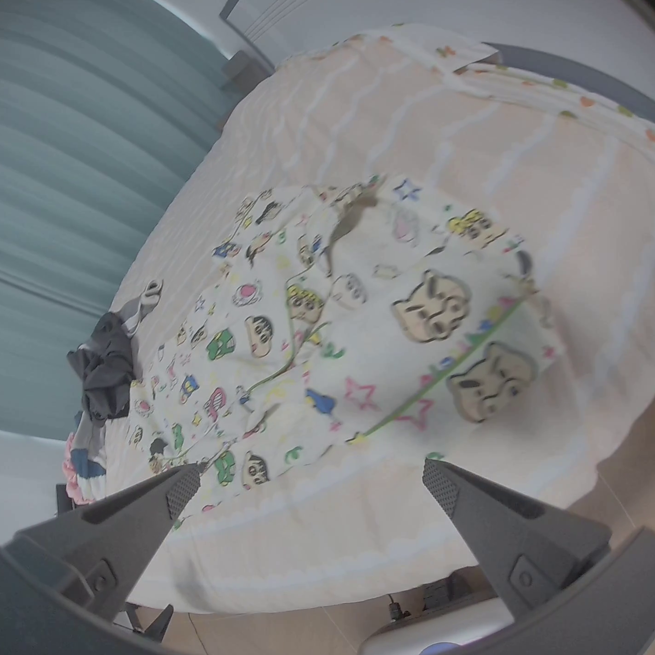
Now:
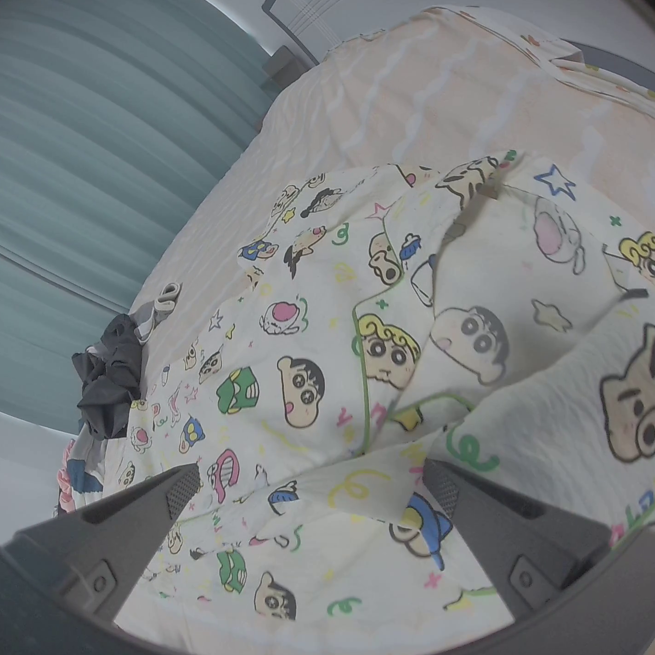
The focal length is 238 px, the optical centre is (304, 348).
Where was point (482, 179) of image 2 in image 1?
[353, 199]
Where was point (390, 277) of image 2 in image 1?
[309, 262]
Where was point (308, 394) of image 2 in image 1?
[264, 336]
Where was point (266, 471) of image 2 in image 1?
[243, 387]
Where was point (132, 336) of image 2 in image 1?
[120, 331]
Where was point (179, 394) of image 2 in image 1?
[175, 363]
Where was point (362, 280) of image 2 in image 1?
[293, 266]
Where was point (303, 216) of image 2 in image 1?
[257, 223]
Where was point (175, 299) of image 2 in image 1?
[158, 293]
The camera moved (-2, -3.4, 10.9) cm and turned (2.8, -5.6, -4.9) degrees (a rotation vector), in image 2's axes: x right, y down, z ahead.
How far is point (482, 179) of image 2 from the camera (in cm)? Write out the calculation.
Match in image 1: (353, 199)
Lens distortion: too large to triangulate
Depth ≈ 9.7 cm
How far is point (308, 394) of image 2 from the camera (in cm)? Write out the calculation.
Match in image 1: (264, 336)
Lens distortion: small
Corrected for the turn = (264, 336) rotated by (-2.8, 5.6, 4.9) degrees = (288, 345)
Parallax in y = 345 − 394 = -49 px
Pixels from centre = 345 − 348 = -3 px
Depth = (focal length × move down − pixels from centre × move ahead) / parallax = (238 × (-3.4) − (-3) × 10.9) / (-49) = (-809.2 − (-32.7)) / (-49) = -776.5 / (-49) = 15.8 cm
